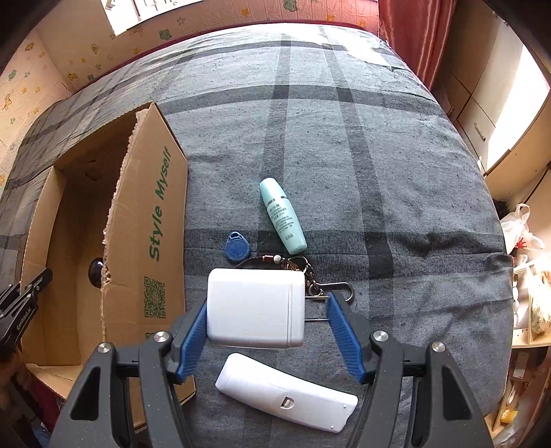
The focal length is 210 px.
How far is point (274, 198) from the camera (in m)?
0.21
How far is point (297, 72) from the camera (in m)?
0.34
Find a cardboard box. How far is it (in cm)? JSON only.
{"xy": [146, 254], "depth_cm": 14.7}
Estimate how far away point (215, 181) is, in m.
0.25
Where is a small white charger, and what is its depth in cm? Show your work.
Location: (255, 308)
Opposite edges: (206, 307), (304, 310)
Span in pixels = √((304 − 206)² + (310 − 307)²) = 98 px
True span ≈ 4.8 cm
Distance = focal length × true span / span in pixels = 210 × 4.8 / 98 = 10.3 cm
